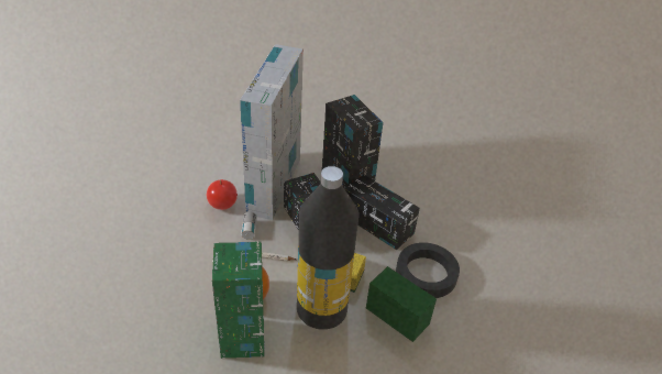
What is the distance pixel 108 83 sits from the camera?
1.550 metres

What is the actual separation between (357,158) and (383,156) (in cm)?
18.9

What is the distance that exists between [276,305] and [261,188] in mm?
226

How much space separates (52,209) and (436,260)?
754 mm

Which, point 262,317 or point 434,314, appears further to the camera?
point 434,314

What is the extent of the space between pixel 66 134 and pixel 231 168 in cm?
39.8

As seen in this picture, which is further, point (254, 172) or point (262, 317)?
point (254, 172)

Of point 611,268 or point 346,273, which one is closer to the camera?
point 346,273

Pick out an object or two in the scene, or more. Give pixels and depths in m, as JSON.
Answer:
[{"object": "block", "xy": [400, 304], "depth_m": 1.021}, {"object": "box", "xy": [383, 211], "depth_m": 1.170}, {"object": "bottle", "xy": [326, 252], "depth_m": 0.926}, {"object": "battery", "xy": [249, 226], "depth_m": 1.186}]

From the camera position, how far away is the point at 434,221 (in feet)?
4.132

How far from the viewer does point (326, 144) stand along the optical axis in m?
1.285

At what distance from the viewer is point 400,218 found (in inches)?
45.66

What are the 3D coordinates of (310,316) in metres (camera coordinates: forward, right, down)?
(1.042, -0.034, 0.213)

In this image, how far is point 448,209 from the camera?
4.221ft

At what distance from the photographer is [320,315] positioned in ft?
3.385

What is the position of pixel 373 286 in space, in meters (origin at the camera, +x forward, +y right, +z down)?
(1.047, 0.069, 0.164)

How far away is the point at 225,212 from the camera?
4.081 feet

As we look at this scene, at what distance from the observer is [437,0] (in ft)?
6.405
